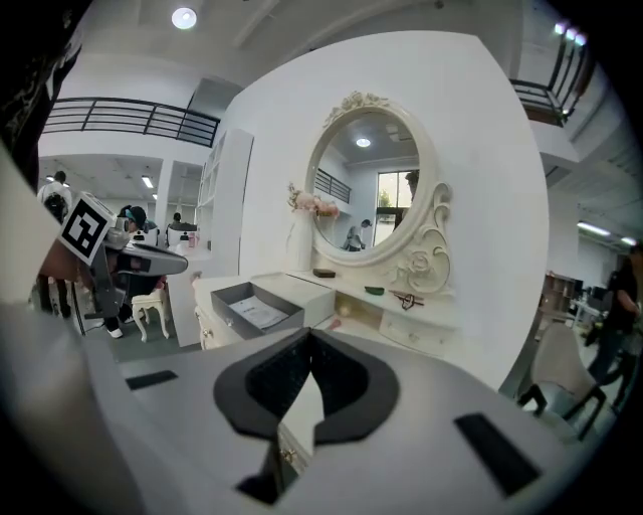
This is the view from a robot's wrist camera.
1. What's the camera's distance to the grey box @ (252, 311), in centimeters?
38.0 centimeters
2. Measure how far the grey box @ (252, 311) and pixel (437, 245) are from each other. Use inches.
20.8 inches
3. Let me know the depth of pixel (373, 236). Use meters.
0.495 meters
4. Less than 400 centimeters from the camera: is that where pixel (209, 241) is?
Yes
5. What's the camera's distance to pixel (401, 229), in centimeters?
40.1 centimeters
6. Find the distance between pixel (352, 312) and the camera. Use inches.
17.1 inches
